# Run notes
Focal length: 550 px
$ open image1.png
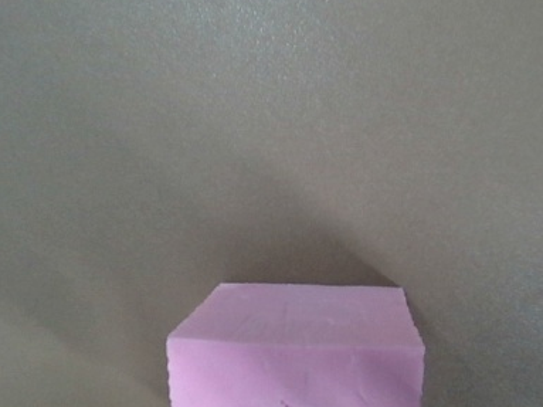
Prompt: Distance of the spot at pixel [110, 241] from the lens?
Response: 19.8 cm

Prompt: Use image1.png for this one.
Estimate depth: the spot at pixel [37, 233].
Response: 20.1 cm

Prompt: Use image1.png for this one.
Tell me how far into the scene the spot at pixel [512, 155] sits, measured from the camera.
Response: 17.6 cm

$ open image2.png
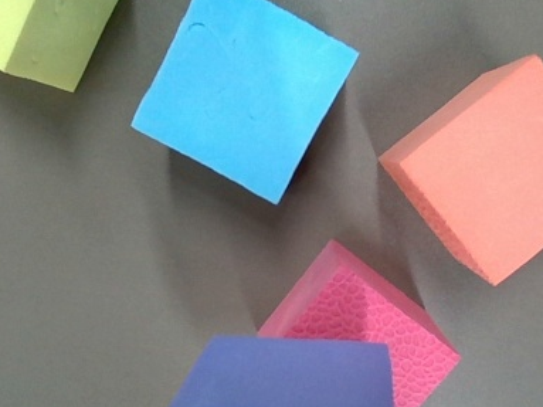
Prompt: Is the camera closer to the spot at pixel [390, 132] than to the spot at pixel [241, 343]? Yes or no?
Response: no

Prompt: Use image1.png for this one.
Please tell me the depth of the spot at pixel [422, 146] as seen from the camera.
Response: 18.0 cm

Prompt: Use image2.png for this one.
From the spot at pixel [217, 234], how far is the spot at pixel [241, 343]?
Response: 9.6 cm

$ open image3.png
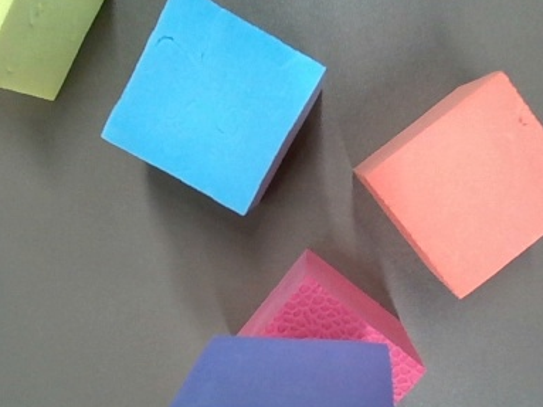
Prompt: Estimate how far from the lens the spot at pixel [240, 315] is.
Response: 26.8 cm

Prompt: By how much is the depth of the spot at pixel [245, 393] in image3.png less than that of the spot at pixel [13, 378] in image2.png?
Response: 13.7 cm

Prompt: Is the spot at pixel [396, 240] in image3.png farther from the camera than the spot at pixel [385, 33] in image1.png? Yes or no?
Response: yes

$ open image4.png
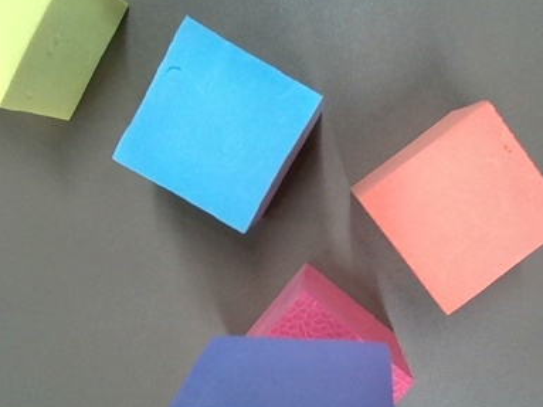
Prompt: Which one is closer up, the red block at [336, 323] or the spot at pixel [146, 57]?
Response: the red block at [336, 323]

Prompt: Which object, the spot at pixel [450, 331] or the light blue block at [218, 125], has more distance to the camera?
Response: the spot at pixel [450, 331]

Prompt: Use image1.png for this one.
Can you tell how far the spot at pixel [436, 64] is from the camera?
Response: 17.7 cm

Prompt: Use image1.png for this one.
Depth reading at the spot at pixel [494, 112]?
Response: 17.6 cm

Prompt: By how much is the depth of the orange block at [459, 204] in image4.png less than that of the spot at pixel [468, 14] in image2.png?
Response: 4.1 cm

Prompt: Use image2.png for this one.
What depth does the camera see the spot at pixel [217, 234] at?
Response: 26.4 cm

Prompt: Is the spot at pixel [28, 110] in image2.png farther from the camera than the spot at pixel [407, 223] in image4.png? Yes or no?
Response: yes

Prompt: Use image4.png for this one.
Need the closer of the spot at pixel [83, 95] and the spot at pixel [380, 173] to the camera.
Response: the spot at pixel [380, 173]

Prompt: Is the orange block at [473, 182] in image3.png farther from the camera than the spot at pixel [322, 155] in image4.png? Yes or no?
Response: no

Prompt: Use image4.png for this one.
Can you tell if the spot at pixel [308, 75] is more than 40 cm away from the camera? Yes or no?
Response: no

